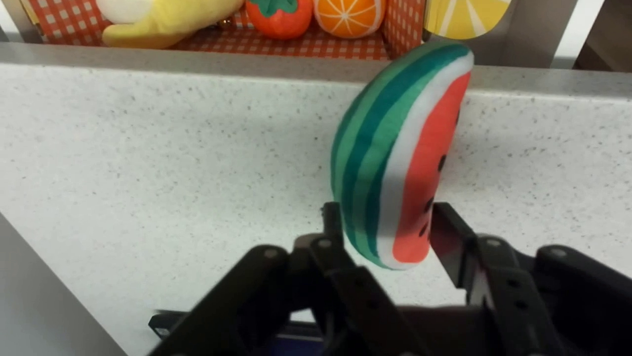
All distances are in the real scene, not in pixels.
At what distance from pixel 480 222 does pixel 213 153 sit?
0.564 feet

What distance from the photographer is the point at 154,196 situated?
0.263m

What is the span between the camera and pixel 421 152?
0.479 ft

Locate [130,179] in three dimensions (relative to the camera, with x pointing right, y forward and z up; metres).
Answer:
(-0.131, 0.255, -0.001)

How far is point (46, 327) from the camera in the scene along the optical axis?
0.463m

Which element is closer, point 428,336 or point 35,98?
point 428,336

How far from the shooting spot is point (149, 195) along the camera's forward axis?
0.862ft

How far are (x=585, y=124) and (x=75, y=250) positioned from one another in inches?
15.72

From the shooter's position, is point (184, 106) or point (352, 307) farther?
point (184, 106)

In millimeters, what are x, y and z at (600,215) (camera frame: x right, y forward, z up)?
(161, 207, -21)

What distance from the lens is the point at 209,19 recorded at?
0.918ft

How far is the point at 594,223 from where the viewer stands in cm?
21.2

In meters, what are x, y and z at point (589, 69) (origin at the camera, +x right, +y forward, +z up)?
(0.196, 0.260, 0.078)

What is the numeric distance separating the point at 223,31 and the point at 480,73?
8.93 inches

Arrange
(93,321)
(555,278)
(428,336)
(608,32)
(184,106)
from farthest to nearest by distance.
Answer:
1. (93,321)
2. (608,32)
3. (184,106)
4. (555,278)
5. (428,336)

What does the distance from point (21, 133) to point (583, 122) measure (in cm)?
32.9

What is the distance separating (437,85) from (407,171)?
3.5cm

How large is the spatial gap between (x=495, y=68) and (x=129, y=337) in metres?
0.506

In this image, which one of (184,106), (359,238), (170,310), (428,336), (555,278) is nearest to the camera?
(428,336)

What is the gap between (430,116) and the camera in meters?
0.142

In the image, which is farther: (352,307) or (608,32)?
(608,32)

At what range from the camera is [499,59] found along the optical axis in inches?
11.92

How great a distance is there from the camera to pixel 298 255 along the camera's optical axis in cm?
12.7
